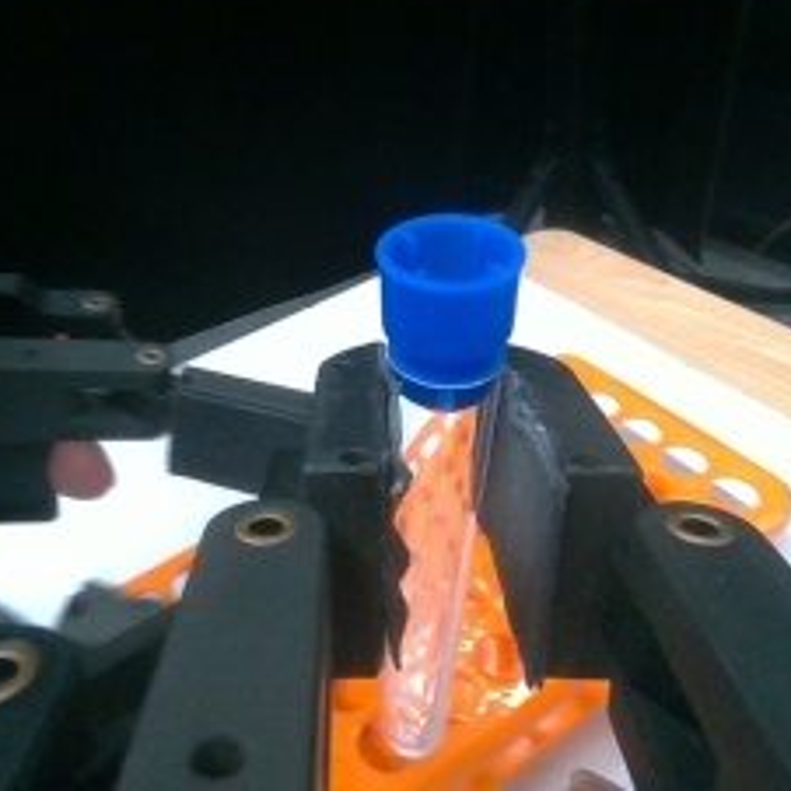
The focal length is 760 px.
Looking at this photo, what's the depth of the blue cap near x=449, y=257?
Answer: About 3.0 inches
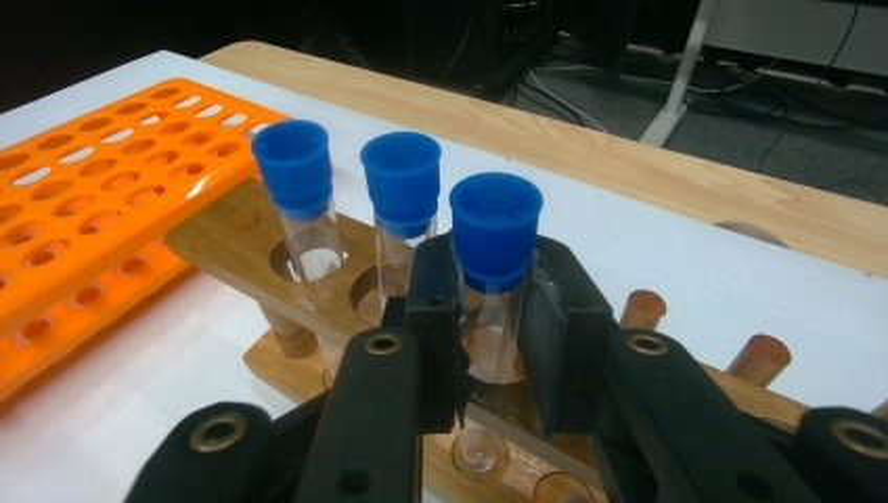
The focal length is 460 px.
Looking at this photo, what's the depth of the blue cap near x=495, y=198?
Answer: About 2.7 inches
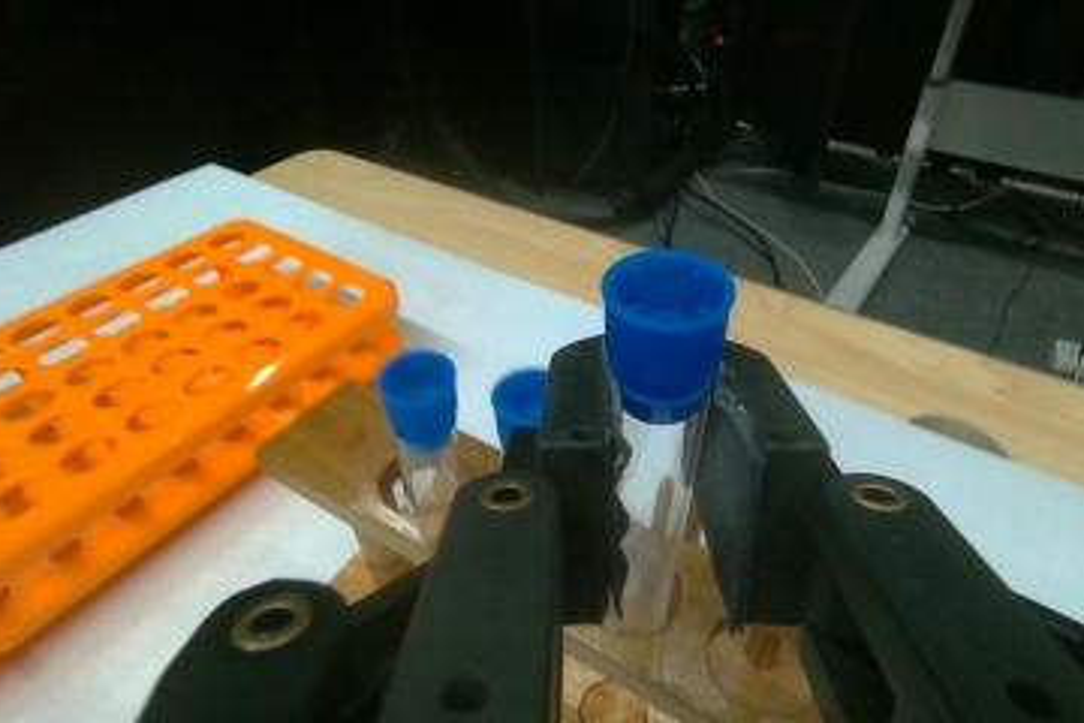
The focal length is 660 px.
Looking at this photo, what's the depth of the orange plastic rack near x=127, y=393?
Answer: About 9.8 inches
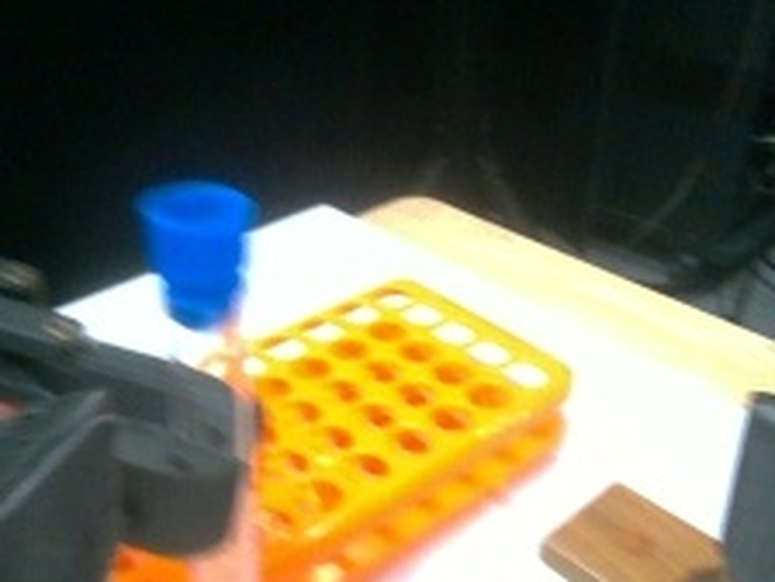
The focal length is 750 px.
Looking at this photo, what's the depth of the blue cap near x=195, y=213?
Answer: About 4.4 inches
